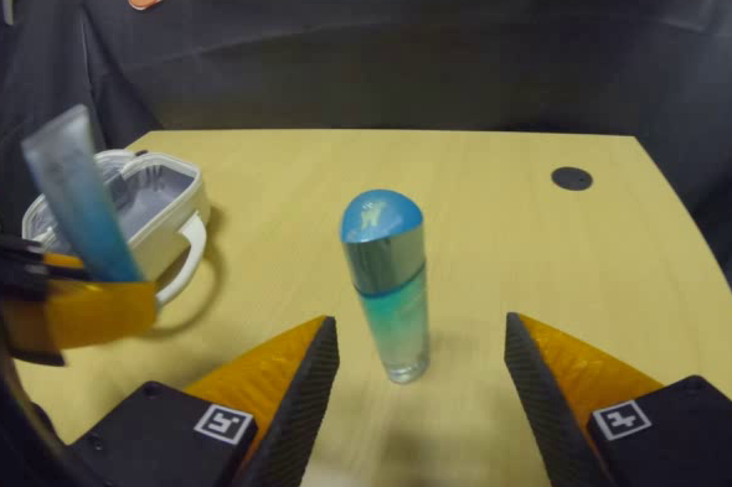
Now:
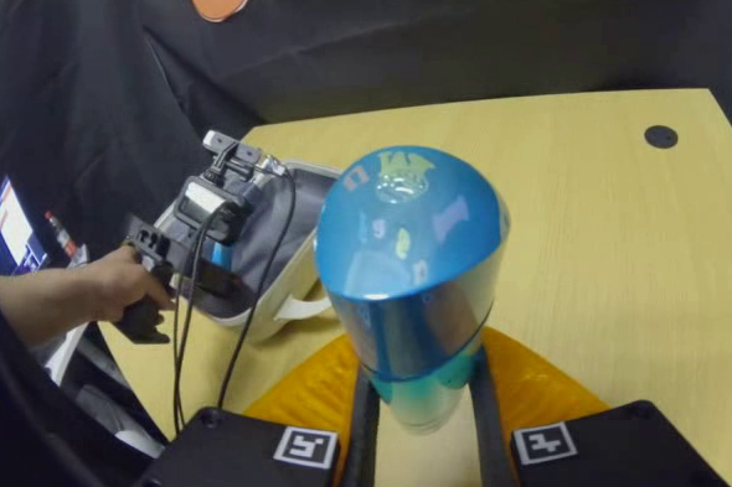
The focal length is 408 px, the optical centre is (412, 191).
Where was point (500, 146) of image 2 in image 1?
[377, 176]
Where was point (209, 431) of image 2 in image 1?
on the gripper
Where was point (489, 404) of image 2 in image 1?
on the gripper
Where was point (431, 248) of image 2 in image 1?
moved
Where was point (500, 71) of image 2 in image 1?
[397, 96]
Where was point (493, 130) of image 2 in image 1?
[373, 160]
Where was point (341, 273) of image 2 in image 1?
moved
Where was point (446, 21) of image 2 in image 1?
[348, 35]
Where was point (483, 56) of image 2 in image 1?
[381, 77]
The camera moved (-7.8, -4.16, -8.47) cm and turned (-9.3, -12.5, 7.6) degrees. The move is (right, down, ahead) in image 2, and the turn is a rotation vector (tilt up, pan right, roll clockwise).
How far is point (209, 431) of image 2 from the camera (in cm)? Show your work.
In image 1: it moves with the camera, so can't triangulate
Depth: about 6.8 cm
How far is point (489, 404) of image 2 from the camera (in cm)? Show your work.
In image 1: it moves with the camera, so can't triangulate
Depth: about 9.1 cm
